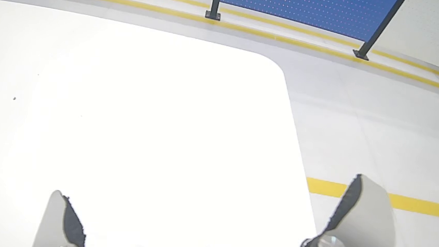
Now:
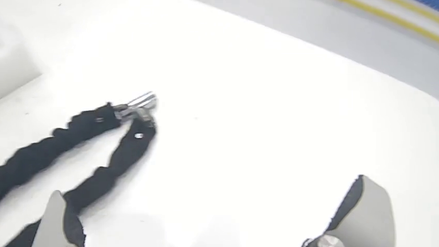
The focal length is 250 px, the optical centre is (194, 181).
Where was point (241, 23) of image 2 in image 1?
[71, 16]
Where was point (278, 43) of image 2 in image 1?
[110, 28]
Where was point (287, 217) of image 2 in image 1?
[124, 170]
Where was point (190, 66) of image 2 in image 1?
[11, 55]
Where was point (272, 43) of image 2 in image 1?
[103, 29]
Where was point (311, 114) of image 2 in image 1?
[145, 80]
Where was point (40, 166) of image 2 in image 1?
out of view
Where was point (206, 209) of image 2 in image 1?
[25, 182]
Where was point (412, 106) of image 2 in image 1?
[243, 62]
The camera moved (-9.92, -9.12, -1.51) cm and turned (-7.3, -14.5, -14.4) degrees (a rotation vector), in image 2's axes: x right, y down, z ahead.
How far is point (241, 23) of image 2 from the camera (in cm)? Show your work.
In image 1: (71, 16)
Lens distortion: too large to triangulate
Estimated depth: about 39.4 cm
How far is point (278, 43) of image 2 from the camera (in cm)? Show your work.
In image 1: (110, 28)
Lens distortion: too large to triangulate
Estimated depth: about 38.2 cm
